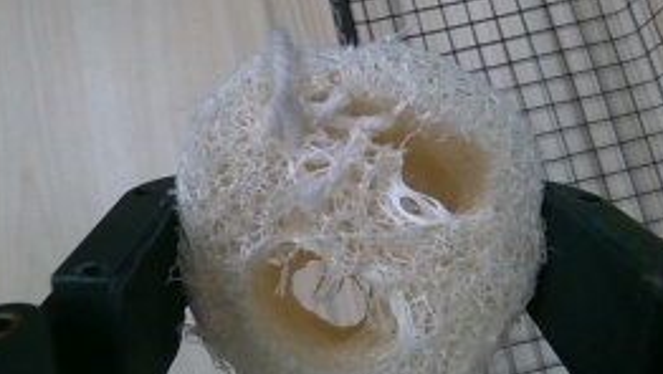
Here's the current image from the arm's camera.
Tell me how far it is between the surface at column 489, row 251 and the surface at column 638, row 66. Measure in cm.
~25.1 centimetres
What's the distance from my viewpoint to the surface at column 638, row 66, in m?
Depth: 0.278 metres.
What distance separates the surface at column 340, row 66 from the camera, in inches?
Approximately 2.8 inches.
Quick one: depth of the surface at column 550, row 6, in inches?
Somewhere near 11.2 inches.
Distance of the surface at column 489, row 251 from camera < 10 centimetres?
Yes.
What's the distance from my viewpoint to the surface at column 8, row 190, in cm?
Looks like 27.4 centimetres.
